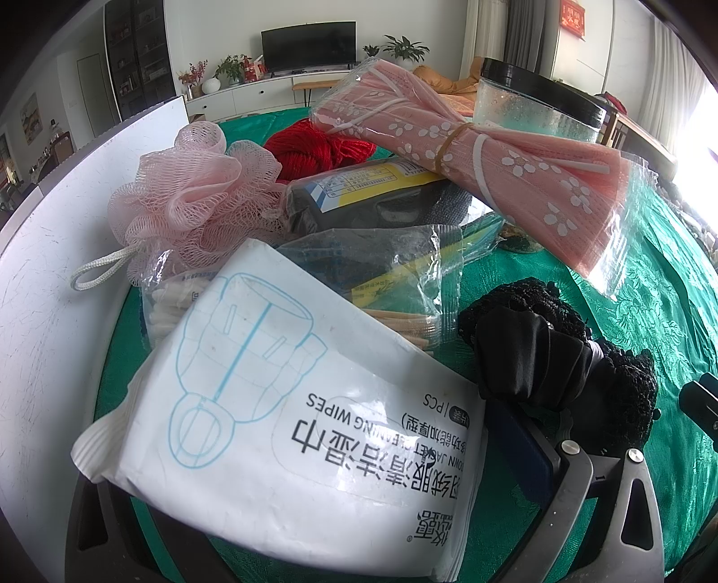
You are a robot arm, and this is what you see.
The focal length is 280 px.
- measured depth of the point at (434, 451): 6.9 centimetres
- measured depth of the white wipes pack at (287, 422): 5.4 centimetres
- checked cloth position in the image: not in view
